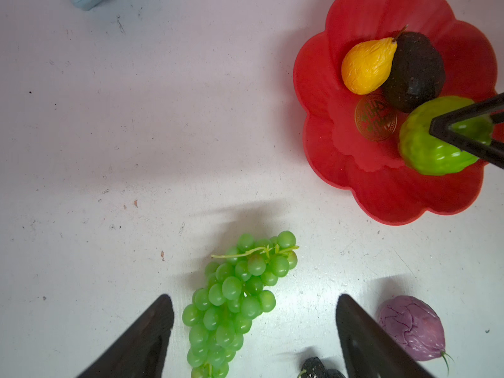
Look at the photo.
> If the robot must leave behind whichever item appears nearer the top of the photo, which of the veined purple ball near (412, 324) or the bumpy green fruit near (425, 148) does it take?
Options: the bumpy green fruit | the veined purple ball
the veined purple ball
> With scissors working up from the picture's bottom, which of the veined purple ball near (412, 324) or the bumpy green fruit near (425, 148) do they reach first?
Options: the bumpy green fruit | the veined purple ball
the veined purple ball
